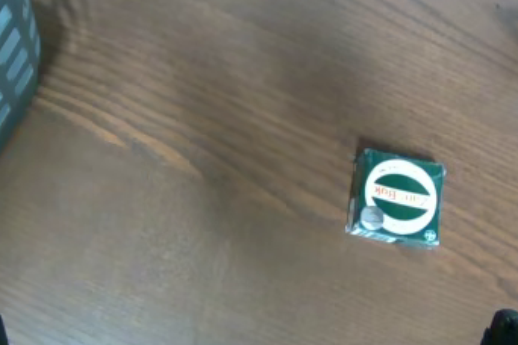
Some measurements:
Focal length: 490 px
Is the width of the green Zam-Buk box above 100 mm?
(A) No
(B) Yes
Answer: (A)
How far off is the green Zam-Buk box from whoever took this picture?
(A) 126 mm
(B) 257 mm
(C) 180 mm
(D) 366 mm
Answer: (D)
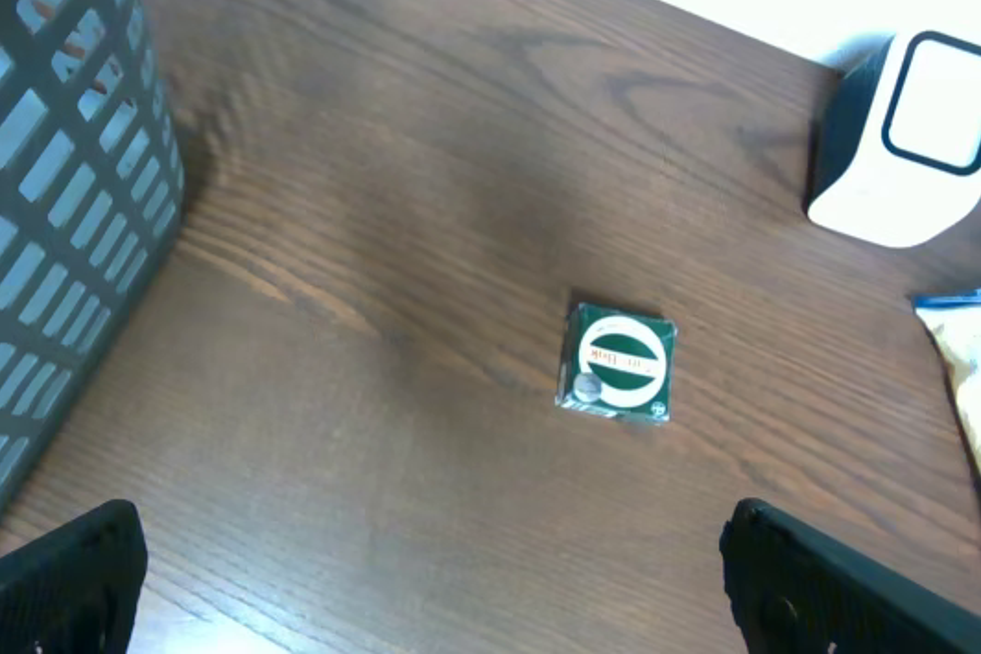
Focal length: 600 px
How far off is the green Zam-Buk box from whoever took this picture?
(A) 366 mm
(B) 2259 mm
(C) 671 mm
(D) 1232 mm
Answer: (A)
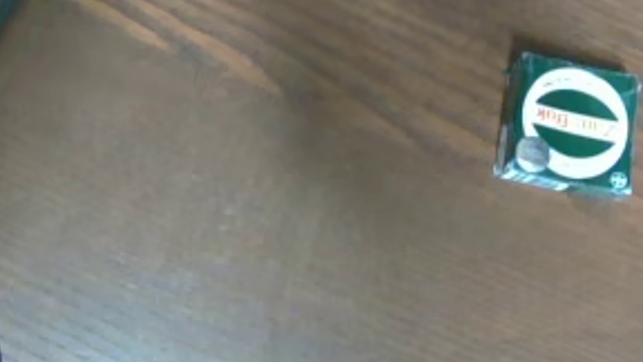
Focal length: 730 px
How far off is the green Zam-Buk box from whoever took this picture?
(A) 366 mm
(B) 725 mm
Answer: (A)
